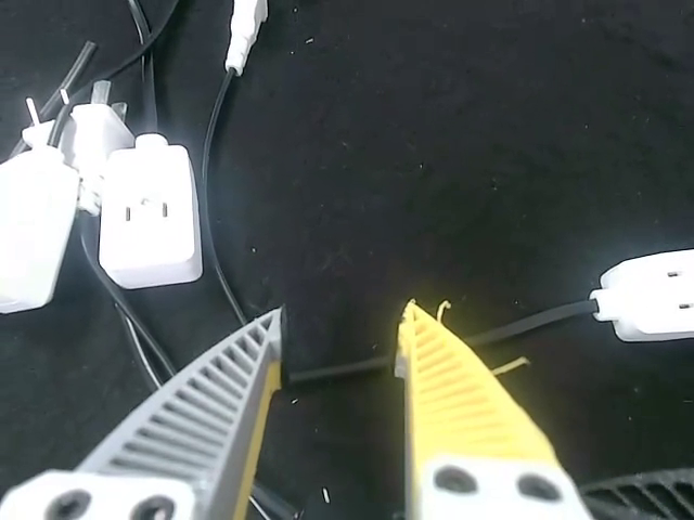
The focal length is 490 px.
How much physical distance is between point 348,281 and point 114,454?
11.9 cm

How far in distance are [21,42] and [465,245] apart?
222 mm

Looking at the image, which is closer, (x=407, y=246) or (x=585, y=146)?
(x=407, y=246)

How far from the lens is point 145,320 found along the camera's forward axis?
17.8 cm

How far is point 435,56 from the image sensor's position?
0.809ft

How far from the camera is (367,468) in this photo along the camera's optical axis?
0.533 feet

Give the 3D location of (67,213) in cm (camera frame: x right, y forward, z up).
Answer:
(-9.0, 16.7, 1.3)

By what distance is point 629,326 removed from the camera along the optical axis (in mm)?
177

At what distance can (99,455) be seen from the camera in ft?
0.263

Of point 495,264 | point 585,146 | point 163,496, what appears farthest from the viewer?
point 585,146

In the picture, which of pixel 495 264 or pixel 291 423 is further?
pixel 495 264

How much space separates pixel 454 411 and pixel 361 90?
0.176m

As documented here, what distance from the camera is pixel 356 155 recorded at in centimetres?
21.7

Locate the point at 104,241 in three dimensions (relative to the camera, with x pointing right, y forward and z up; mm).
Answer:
(-77, 165, 4)

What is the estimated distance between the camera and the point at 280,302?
185mm

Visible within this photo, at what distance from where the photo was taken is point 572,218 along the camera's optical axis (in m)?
0.210

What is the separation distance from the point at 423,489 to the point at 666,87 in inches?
10.36

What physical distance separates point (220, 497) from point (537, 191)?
18.5cm

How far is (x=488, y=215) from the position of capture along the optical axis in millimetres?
208

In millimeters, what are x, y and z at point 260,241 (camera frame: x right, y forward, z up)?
(-29, 195, 5)

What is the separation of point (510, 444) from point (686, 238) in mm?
178

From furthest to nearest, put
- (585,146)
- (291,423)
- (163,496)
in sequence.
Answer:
(585,146)
(291,423)
(163,496)

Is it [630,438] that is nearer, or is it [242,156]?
[630,438]
